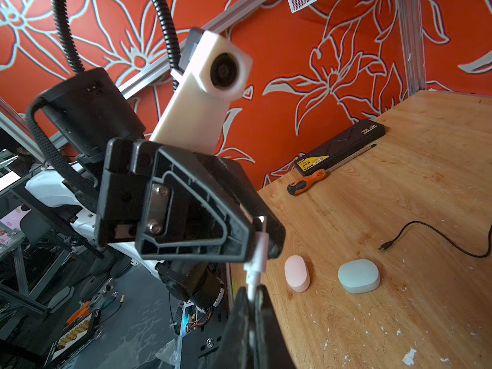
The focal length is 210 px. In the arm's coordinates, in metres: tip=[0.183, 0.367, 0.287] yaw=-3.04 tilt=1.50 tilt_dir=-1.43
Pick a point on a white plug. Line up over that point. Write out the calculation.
White plug: at (257, 265)
Where the gripper would land: (254, 297)
Error right in the image ~ 0.007 m
Error up in the image ~ 0.005 m
Image right, in the arm's axes = (cos(yaw), sin(yaw)) = (cos(-3.04), sin(-3.04)) = (-0.995, -0.101)
Image up, in the arm's axes = (-sin(yaw), cos(yaw)) = (0.101, -0.995)
Move = error right * image right + error up * image up = 0.007 * (-0.995, -0.101) + 0.005 * (0.101, -0.995) = (-0.006, -0.006) m
Target = tip + move = (0.183, 0.367) + (-0.006, -0.006) = (0.177, 0.361) m
Distance to move = sqrt((-0.006)**2 + (-0.006)**2) = 0.008 m
Already lined up (within 0.02 m)? 0.008 < 0.02, so yes
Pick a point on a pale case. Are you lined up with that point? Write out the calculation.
Pale case: at (359, 276)
Where the gripper would land: (254, 297)
Error right in the image ~ 0.057 m
Error up in the image ~ 0.149 m
Image right, in the arm's axes = (cos(yaw), sin(yaw)) = (cos(-3.04), sin(-3.04)) = (-0.995, -0.101)
Image up, in the arm's axes = (-sin(yaw), cos(yaw)) = (0.101, -0.995)
Move = error right * image right + error up * image up = 0.057 * (-0.995, -0.101) + 0.149 * (0.101, -0.995) = (-0.042, -0.154) m
Target = tip + move = (0.183, 0.367) + (-0.042, -0.154) = (0.141, 0.213) m
Distance to move = sqrt((-0.042)**2 + (-0.154)**2) = 0.160 m
Lined up (within 0.02 m)? 0.160 >= 0.02, so no
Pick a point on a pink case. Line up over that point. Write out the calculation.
Pink case: at (297, 273)
Where the gripper would land: (254, 297)
Error right in the image ~ -0.038 m, after correcting for the viewing angle (in raw pixels, the point is right of the landing spot)
Error up in the image ~ 0.184 m
Image right, in the arm's axes = (cos(yaw), sin(yaw)) = (cos(-3.04), sin(-3.04)) = (-0.995, -0.101)
Image up, in the arm's axes = (-sin(yaw), cos(yaw)) = (0.101, -0.995)
Move = error right * image right + error up * image up = -0.038 * (-0.995, -0.101) + 0.184 * (0.101, -0.995) = (0.056, -0.179) m
Target = tip + move = (0.183, 0.367) + (0.056, -0.179) = (0.239, 0.188) m
Distance to move = sqrt(0.056**2 + (-0.179)**2) = 0.188 m
Already lined up (within 0.02 m)? 0.188 >= 0.02, so no
